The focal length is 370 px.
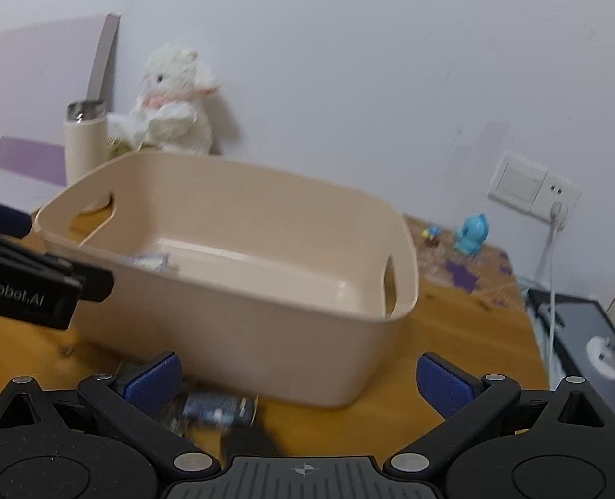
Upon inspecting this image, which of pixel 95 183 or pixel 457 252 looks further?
pixel 457 252

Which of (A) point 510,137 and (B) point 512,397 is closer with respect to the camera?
(B) point 512,397

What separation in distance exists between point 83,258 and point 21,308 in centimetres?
13.0

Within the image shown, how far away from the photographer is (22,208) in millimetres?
741

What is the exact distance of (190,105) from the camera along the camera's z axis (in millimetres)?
567

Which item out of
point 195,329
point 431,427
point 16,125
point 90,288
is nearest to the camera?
point 90,288

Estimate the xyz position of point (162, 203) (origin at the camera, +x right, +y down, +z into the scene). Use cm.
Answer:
(-17.2, -5.6, 41.3)

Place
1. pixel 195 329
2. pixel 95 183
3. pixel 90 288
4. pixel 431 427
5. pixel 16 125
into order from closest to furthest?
pixel 90 288
pixel 195 329
pixel 431 427
pixel 95 183
pixel 16 125

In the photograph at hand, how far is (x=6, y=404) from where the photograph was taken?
60mm

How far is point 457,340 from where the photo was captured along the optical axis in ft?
1.291

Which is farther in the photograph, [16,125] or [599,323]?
[16,125]

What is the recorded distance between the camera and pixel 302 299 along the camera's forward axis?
397mm

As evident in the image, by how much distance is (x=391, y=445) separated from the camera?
10.53 inches

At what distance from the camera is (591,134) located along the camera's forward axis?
0.487 m

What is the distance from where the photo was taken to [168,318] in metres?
0.234

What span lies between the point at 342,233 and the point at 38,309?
0.330 metres

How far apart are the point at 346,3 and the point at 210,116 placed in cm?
33.1

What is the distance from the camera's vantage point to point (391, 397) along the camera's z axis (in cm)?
31.1

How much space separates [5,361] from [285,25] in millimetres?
623

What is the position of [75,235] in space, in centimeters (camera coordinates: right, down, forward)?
(-30.6, -2.2, 41.6)

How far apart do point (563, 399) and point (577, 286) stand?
2.477 feet

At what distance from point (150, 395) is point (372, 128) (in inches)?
23.21

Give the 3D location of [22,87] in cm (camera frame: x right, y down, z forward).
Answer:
(-68.8, -40.6, 62.8)
